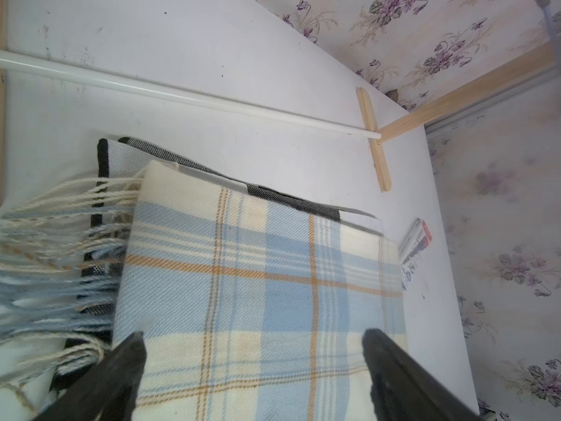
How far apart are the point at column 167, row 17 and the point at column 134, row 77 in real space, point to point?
10.4 centimeters
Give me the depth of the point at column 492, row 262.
67.8 centimeters
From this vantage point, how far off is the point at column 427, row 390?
6.9 centimeters
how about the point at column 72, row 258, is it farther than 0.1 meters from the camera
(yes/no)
Yes
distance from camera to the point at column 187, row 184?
22.1 centimeters
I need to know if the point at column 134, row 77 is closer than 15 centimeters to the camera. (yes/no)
No
